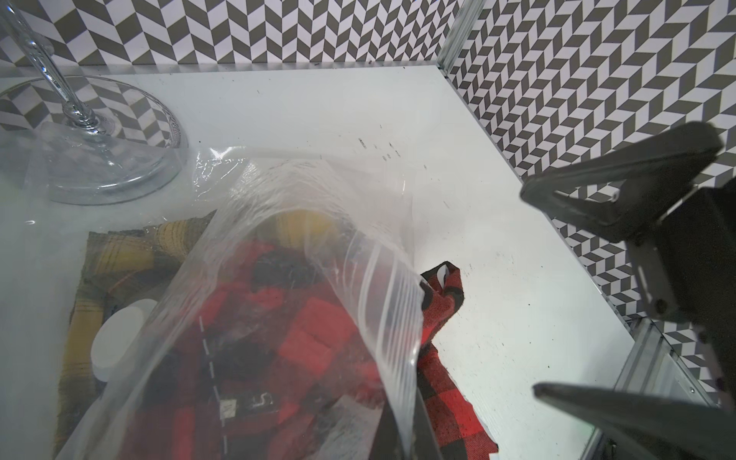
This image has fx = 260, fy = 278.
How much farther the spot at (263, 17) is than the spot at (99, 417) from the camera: 19.0 cm.
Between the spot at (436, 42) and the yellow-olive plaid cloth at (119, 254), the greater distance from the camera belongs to the spot at (436, 42).
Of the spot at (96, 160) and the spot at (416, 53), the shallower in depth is the spot at (96, 160).
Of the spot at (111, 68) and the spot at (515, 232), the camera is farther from the spot at (515, 232).
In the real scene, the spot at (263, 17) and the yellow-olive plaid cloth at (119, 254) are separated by 35.5 cm, point to point.
